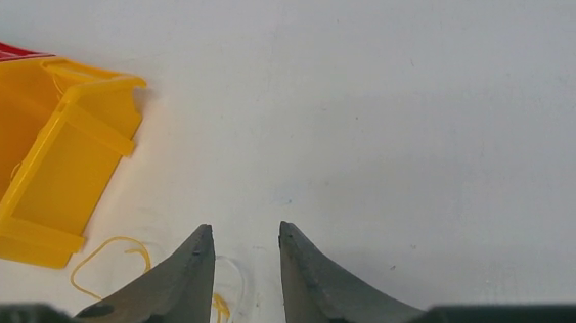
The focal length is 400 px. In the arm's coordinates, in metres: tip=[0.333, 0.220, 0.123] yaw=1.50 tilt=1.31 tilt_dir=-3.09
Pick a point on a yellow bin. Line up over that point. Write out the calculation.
Yellow bin: pixel (13, 187)
Going straight down, the gripper lands at: (322, 278)
Error right in the image ≈ -0.185 m
Error up in the image ≈ 0.059 m
Image right, in the arm's axes = (cos(yaw), sin(yaw)) = (cos(1.50), sin(1.50)) = (0.071, 0.997)
Image up, in the arm's axes = (-sin(yaw), cos(yaw)) = (-0.997, 0.071)
Move = error right × image right + error up × image up = -0.185 × (0.071, 0.997) + 0.059 × (-0.997, 0.071) = (-0.072, -0.180) m
New position = tip + move = (0.333, 0.220) + (-0.072, -0.180) = (0.261, 0.040) m
Distance to move = √((-0.072)² + (-0.180)²) = 0.194 m
Already lined up (within 0.02 m)? 0.194 ≥ 0.02, so no
